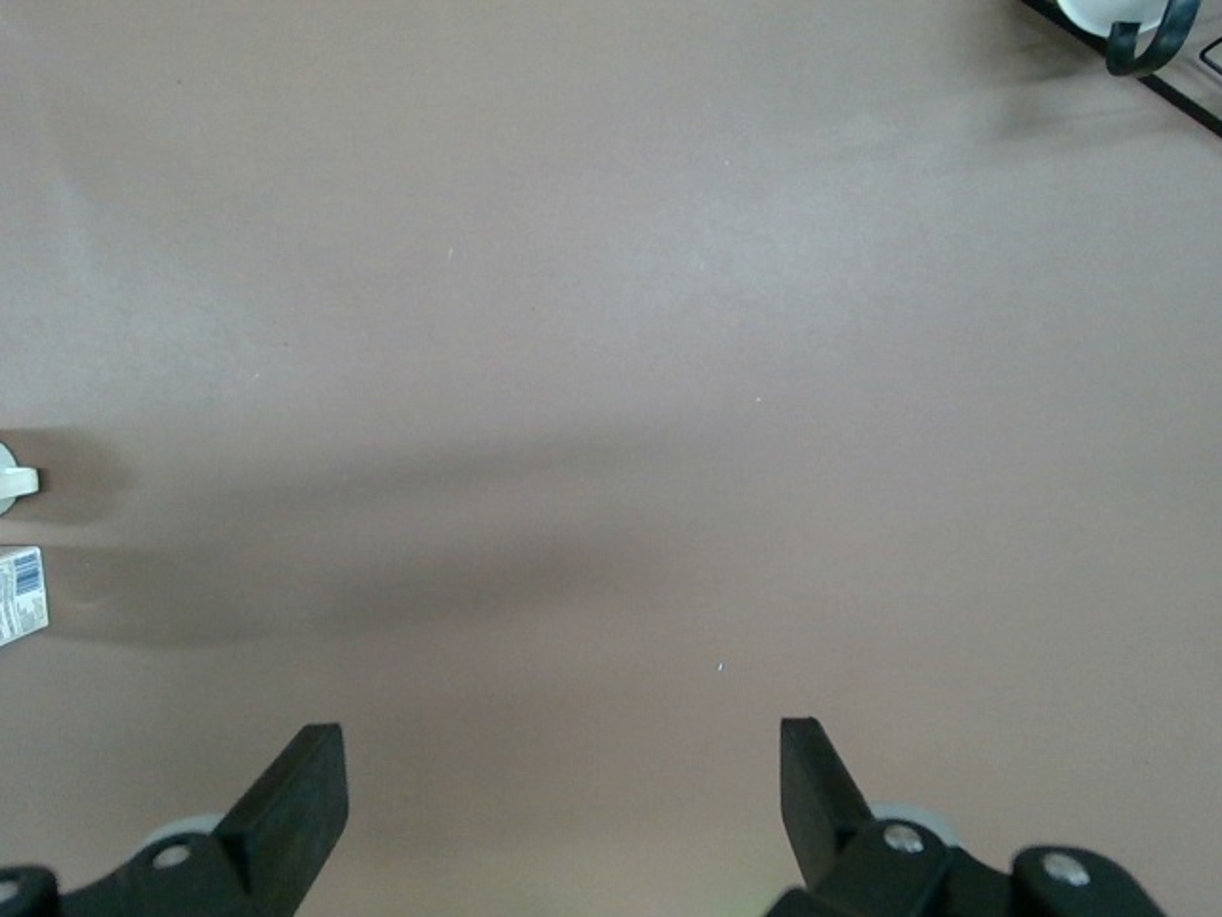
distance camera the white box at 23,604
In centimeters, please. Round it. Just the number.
61
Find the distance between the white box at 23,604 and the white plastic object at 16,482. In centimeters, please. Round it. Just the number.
11
